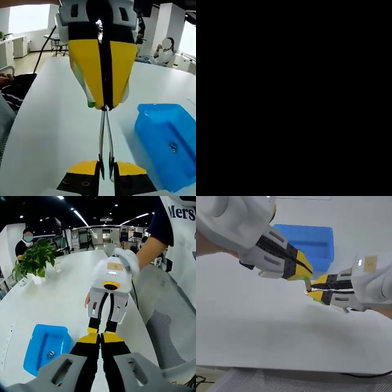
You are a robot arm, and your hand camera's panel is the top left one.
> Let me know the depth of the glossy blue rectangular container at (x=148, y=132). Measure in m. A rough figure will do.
About 0.19 m.
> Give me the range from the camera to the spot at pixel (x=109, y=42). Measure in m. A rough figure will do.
Approximately 0.08 m.
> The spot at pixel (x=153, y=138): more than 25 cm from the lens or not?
no
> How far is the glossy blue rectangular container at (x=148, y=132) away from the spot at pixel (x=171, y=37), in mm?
Roughly 2332 mm in a straight line.
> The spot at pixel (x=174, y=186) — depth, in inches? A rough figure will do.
Maybe 4 in.
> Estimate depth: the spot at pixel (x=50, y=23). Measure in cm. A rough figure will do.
339 cm from the camera.
